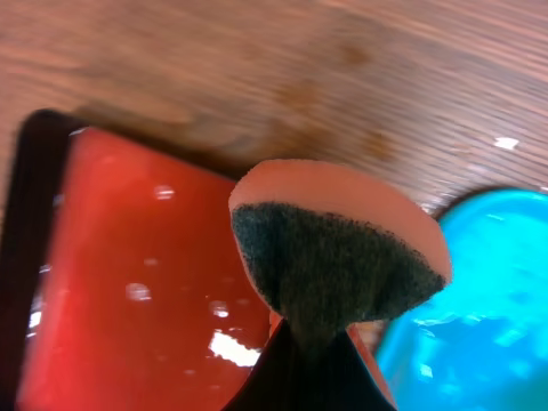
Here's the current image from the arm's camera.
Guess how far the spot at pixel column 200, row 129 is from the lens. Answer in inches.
about 9.7 in
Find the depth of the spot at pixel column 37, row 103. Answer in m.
about 0.273 m
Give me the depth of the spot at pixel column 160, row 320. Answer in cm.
about 27.4 cm
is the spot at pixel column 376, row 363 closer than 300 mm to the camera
yep
